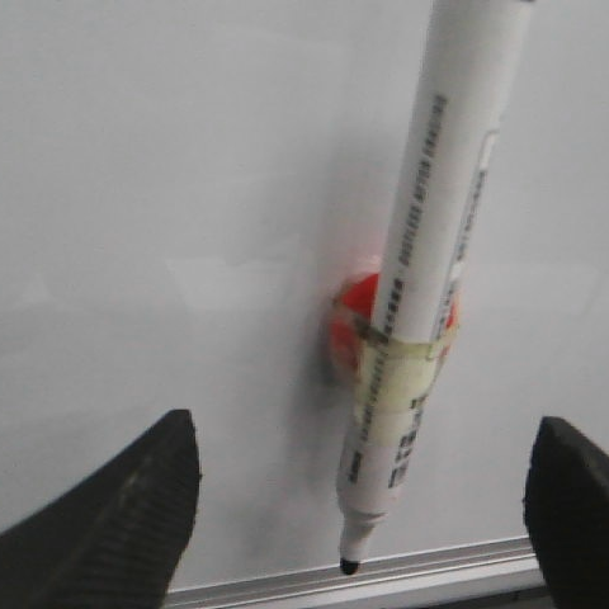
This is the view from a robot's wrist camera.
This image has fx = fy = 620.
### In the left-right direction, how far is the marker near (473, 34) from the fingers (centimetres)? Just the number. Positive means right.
1.6

